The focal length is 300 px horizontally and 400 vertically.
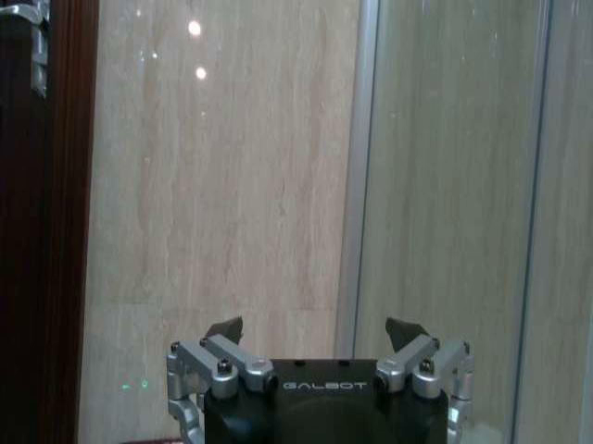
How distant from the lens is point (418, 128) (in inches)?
21.57

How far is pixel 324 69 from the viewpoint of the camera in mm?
703

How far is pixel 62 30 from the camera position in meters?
0.523

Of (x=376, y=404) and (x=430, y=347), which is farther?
(x=430, y=347)

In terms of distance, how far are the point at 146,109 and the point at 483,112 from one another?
23.02 inches

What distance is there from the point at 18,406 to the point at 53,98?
0.490 metres

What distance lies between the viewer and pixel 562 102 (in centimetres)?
32.6

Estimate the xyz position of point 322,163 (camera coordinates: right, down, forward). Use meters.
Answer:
(0.052, -0.111, 0.713)

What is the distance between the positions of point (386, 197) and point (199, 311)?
436 millimetres

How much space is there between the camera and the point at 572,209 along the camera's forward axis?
31.4 cm

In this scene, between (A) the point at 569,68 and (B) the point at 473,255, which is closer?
(A) the point at 569,68

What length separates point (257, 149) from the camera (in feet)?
2.163

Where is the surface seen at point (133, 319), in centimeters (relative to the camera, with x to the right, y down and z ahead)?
(-33.4, 14.2, 59.1)

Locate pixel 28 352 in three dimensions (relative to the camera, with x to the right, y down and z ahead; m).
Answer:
(-0.578, 0.204, 0.623)

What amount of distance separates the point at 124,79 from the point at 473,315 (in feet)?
2.196

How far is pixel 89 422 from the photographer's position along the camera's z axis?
0.569 meters

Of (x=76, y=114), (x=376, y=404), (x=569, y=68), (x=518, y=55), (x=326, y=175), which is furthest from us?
(x=326, y=175)

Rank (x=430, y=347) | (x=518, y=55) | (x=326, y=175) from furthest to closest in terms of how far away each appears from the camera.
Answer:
1. (x=326, y=175)
2. (x=518, y=55)
3. (x=430, y=347)

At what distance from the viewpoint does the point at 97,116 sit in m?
0.558

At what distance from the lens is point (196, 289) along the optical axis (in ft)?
2.064

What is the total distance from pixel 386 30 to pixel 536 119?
425 millimetres

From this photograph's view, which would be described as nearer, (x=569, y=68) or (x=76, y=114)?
(x=569, y=68)

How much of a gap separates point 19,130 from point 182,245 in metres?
0.373
